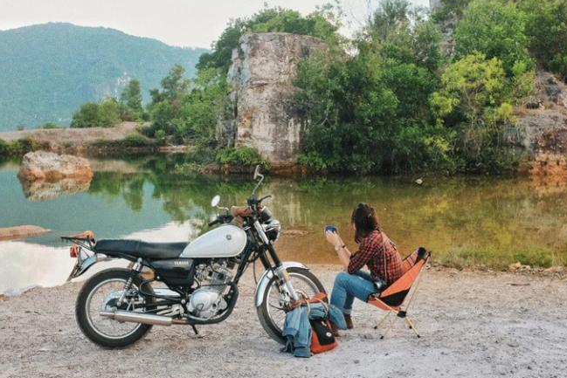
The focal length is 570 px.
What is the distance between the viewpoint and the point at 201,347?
5301 mm

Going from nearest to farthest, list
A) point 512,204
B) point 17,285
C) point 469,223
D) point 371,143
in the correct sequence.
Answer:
1. point 17,285
2. point 469,223
3. point 512,204
4. point 371,143

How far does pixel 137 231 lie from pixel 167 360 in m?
11.0

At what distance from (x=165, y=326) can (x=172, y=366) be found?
48.4 inches

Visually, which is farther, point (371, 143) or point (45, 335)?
point (371, 143)

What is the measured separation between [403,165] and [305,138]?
5.70 metres

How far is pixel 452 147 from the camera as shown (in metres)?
30.7

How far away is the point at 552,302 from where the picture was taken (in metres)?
6.98

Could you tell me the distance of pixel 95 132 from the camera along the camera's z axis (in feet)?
204

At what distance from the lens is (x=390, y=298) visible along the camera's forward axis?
5.40 m

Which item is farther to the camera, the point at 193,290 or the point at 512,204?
the point at 512,204

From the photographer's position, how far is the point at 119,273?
16.8 ft

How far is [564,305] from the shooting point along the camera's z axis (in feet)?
22.4

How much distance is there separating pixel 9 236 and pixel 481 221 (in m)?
12.8

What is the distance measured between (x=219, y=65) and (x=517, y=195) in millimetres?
44587

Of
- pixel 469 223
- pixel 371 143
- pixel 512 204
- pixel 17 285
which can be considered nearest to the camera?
pixel 17 285

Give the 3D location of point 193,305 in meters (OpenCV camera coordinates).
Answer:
(-0.81, 1.05, 5.12)

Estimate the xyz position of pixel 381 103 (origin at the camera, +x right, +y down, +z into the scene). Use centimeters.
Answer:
(506, -444, 2969)

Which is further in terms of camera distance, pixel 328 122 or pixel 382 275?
pixel 328 122

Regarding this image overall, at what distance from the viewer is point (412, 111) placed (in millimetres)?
31248

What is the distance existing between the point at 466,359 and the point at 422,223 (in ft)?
36.6

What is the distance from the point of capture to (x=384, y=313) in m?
6.48

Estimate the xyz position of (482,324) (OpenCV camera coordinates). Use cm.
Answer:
(200, 136, 585)
